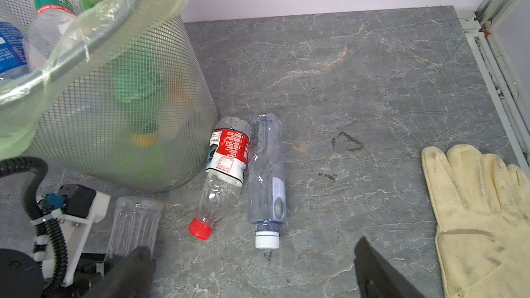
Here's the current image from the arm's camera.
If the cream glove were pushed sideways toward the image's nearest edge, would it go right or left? Right
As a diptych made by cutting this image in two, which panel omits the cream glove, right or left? Left
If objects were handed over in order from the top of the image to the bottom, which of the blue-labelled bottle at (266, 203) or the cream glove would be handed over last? The cream glove
